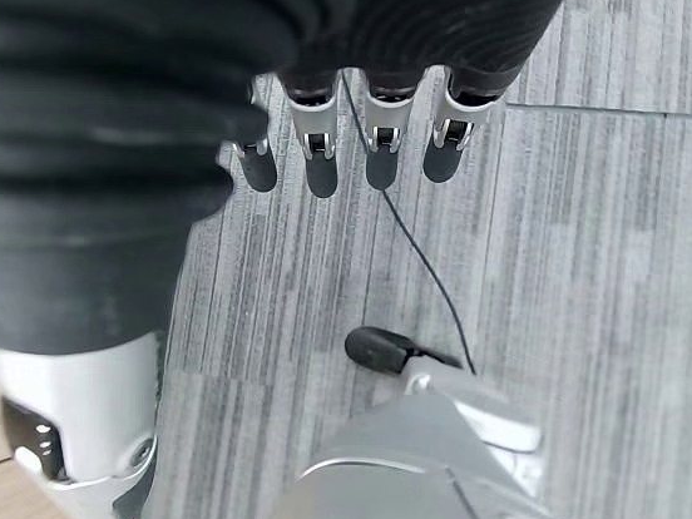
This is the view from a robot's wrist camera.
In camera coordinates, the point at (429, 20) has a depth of 73 mm.
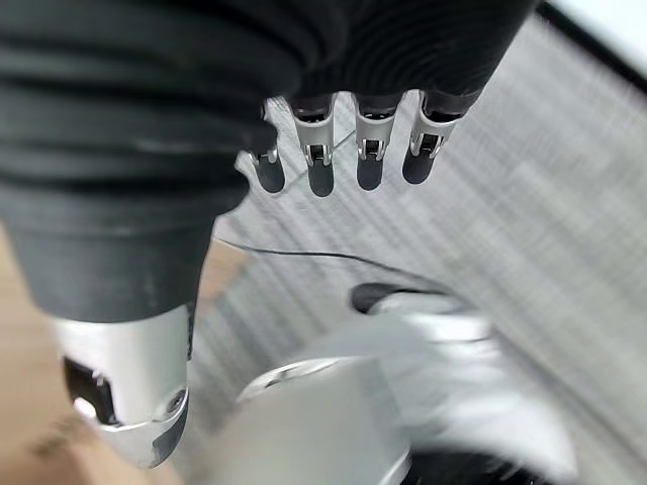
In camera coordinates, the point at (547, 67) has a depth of 622 mm.
